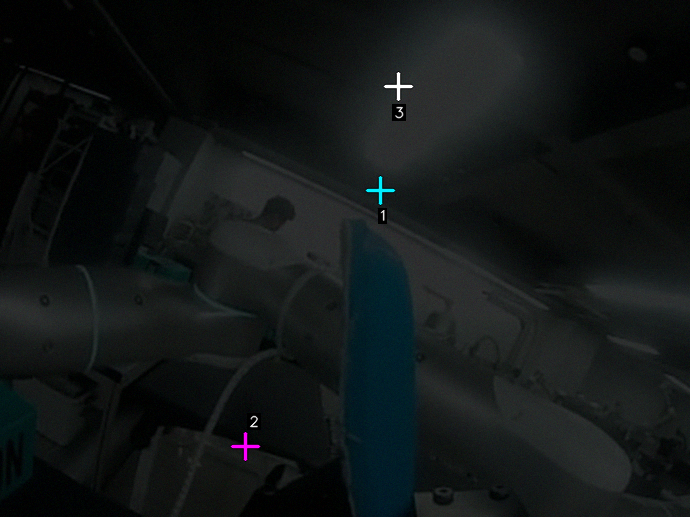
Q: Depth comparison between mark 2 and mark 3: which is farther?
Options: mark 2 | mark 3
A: mark 3
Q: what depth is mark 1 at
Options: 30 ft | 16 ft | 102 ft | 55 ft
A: 16 ft
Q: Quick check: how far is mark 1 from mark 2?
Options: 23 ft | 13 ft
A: 13 ft
